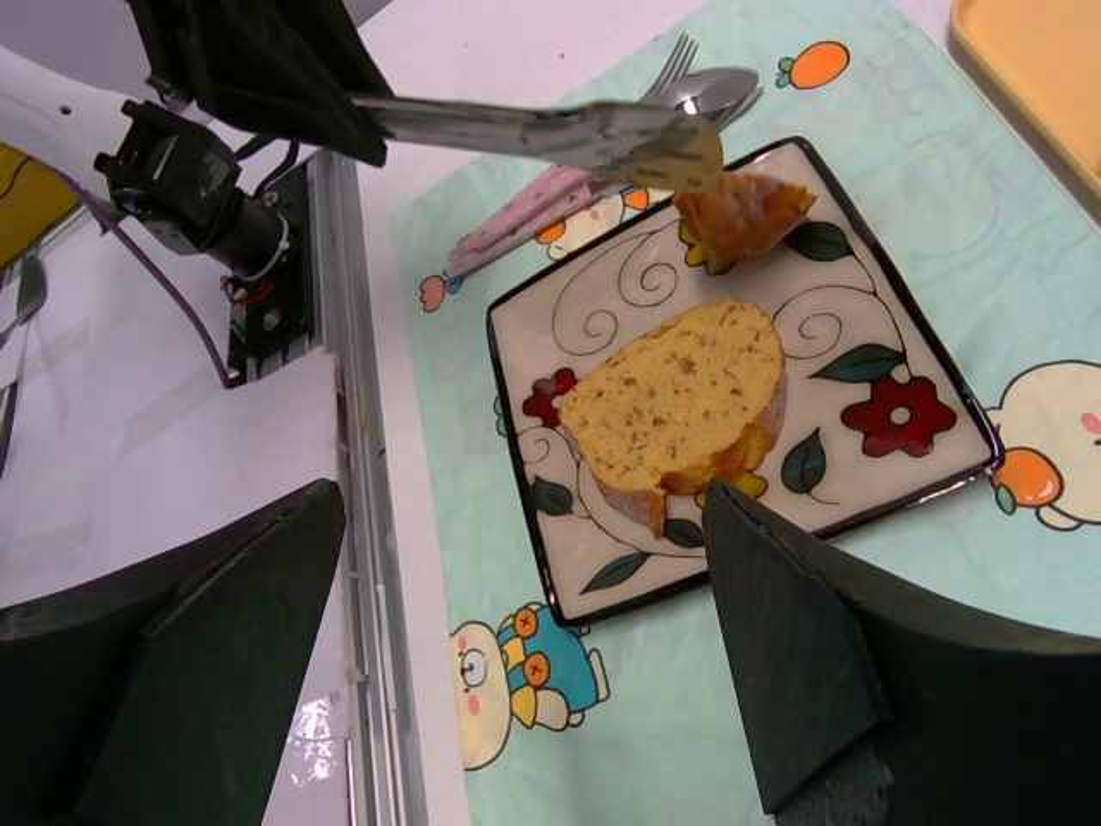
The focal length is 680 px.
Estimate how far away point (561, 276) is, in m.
0.41
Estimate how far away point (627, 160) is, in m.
0.29
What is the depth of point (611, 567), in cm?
33.0
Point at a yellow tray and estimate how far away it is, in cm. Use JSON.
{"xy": [1038, 47], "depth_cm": 33.0}
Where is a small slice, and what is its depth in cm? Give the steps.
Pixel: (682, 412)
Endpoints: (594, 476), (779, 343)
Apparent span = sqrt((779 - 594)^2 + (476 - 343)^2) = 228 px
Actual span: about 10.7 cm
Depth = focal length * actual span / apparent span = 680 * 10.7 / 228 = 31.9 cm
